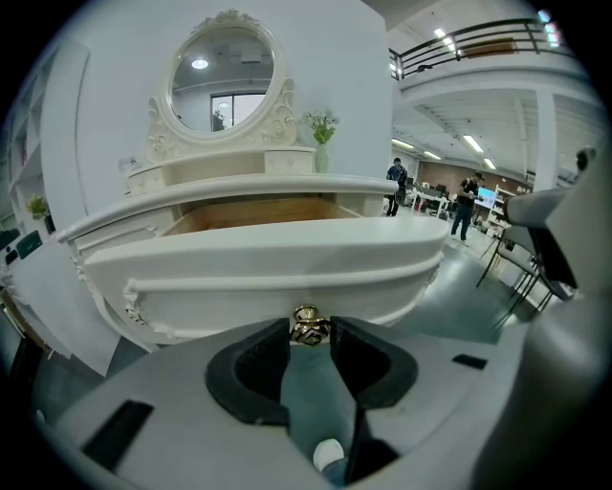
Query: Which one's nearer, the spot at [264, 202] or the brass handle located at [309, 327]?
Result: The brass handle located at [309, 327].
Query: Checking: how far is the spot at [242, 157] from my camera right now, in millimetres? A rough figure will do.
Result: 431 millimetres.
Query: Depth estimate for the spot at [270, 253], please. Report lengths in millimetres. A rough figure will do.
Result: 83 millimetres.
Query: Work out how far the small plant located at [320, 130] is from the camera's viewpoint. Report lengths in millimetres. A rough figure will do.
Result: 472 millimetres.
Query: Depth estimate for the spot at [193, 311], please. Report lengths in millimetres. A rough figure will do.
Result: 88 millimetres.
Query: Which sits in front relative to the camera, the spot at [283, 120] or the spot at [399, 299]?
Result: The spot at [399, 299].
Query: what depth is the spot at [309, 300] at
Report lengths in millimetres. A rough figure will do.
Result: 98 millimetres.
